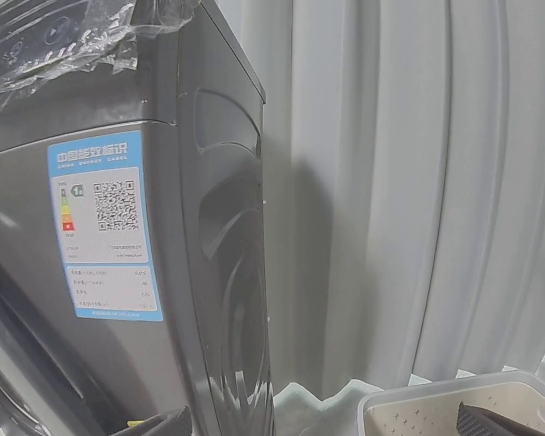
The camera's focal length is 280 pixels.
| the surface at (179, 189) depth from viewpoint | 175 millimeters |
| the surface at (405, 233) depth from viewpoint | 690 millimeters |
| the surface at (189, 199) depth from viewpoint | 189 millimeters |
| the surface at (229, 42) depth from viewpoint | 272 millimeters |
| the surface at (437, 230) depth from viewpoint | 672 millimeters |
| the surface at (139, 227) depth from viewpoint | 154 millimeters |
